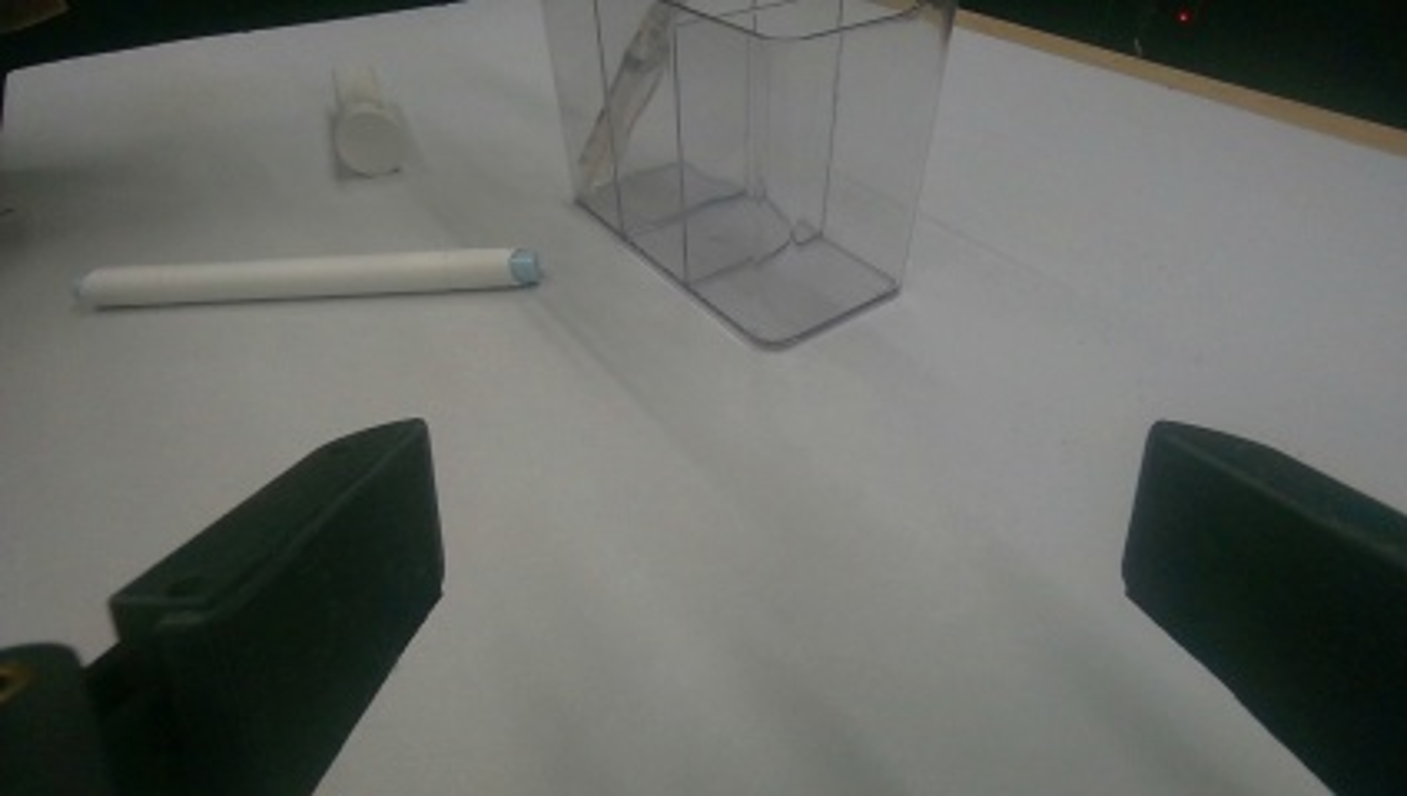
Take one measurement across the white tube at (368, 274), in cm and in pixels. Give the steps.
Physical span ~ 14.6 cm
Endpoints: (74, 289), (535, 266)
Span in the image = sqrt((535 - 74)**2 + (289 - 266)**2) = 462 px
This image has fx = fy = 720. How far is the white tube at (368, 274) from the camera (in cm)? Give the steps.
Depth = focal length * physical span / span in the image = 720 * 14.6 / 462 = 22.8 cm
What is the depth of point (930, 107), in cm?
19.5
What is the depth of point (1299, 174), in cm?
29.9
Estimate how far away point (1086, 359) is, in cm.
21.1
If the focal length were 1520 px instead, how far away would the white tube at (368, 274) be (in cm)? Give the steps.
Depth = focal length * physical span / span in the image = 1520 * 14.6 / 462 = 48.0 cm
